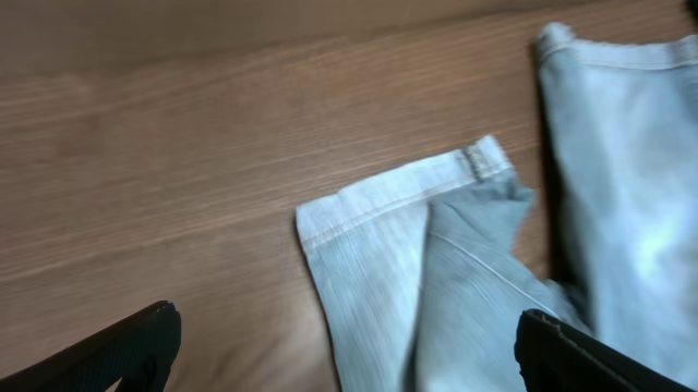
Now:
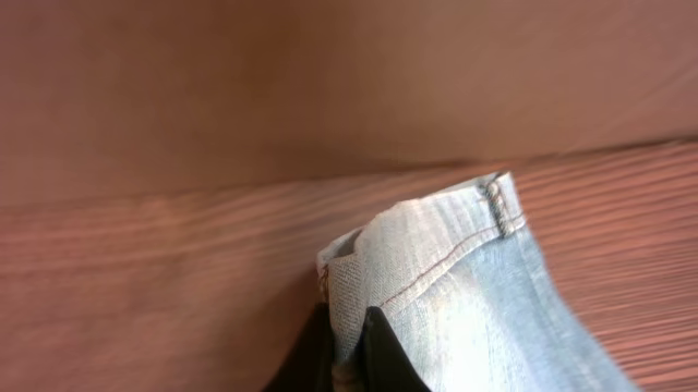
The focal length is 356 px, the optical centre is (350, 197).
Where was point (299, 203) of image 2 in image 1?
[195, 71]
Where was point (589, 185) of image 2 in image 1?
[424, 47]
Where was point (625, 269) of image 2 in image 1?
[448, 100]
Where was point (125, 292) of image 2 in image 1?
[53, 144]
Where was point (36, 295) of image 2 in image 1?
out of view
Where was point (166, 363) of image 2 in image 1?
[97, 189]
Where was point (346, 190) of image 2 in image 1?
[234, 59]
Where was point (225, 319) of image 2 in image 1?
[142, 156]
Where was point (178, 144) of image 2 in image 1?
out of view
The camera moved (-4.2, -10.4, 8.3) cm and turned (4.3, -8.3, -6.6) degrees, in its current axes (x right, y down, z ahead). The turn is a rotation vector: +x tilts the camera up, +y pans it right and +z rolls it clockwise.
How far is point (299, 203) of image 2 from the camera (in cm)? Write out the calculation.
Match in image 1: (195, 71)
Lens distortion: small
Without the rotation = (195, 71) rotated by (-4.3, 8.3, 6.6) degrees = (269, 93)
Parallax in y = 93 - 203 = -110 px
Pixels from centre = 93 - 197 = -104 px
Depth = (focal length * move down - pixels from centre * move ahead) / parallax = (356 * (-10.4) - (-104) * 8.3) / (-110) = (-3702.4 - (-863.2)) / (-110) = -2839.2 / (-110) = 25.8 cm
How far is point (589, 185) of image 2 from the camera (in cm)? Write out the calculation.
Match in image 1: (424, 47)
Lens distortion: small
Without the rotation = (424, 47) rotated by (-4.3, 8.3, 6.6) degrees = (493, 84)
Parallax in y = 84 - 185 = -101 px
Pixels from centre = 84 - 197 = -113 px
Depth = (focal length * move down - pixels from centre * move ahead) / parallax = (356 * (-10.4) - (-113) * 8.3) / (-101) = (-3702.4 - (-937.9)) / (-101) = -2764.5 / (-101) = 27.4 cm
